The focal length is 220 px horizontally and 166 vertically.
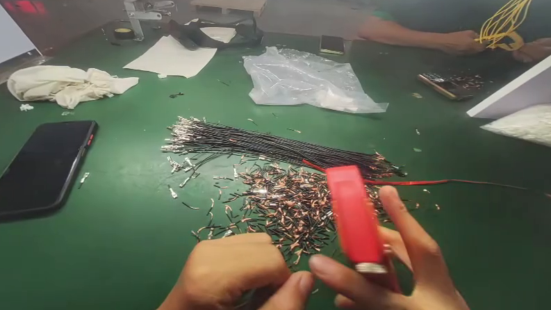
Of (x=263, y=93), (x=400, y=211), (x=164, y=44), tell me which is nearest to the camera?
(x=400, y=211)

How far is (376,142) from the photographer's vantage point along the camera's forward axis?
0.396m

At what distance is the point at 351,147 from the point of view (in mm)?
374

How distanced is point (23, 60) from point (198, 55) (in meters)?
0.393

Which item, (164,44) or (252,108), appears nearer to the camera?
(252,108)

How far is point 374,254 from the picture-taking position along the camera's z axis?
114mm

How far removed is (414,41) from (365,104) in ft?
1.709

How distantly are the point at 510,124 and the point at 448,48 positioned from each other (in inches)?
16.09

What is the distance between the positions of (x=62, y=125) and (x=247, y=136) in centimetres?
27.8

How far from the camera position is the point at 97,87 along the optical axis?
338mm

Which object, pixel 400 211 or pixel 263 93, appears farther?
pixel 263 93

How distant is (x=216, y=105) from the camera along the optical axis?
392mm

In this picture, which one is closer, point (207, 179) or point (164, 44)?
point (207, 179)

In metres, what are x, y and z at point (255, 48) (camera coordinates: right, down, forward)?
(-0.055, -0.406, 0.561)

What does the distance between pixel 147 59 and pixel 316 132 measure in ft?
1.511

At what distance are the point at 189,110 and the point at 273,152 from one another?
186 millimetres

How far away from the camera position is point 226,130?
340 mm

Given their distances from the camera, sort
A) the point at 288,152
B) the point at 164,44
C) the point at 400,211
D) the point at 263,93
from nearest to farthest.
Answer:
1. the point at 400,211
2. the point at 288,152
3. the point at 263,93
4. the point at 164,44

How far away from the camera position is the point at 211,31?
1.885ft

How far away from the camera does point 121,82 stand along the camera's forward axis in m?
0.376

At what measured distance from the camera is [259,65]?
419 mm

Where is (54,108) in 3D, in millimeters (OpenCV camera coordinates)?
(-385, -101, 329)

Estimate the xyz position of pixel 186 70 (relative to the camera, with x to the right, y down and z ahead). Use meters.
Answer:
(-0.206, -0.256, 0.447)
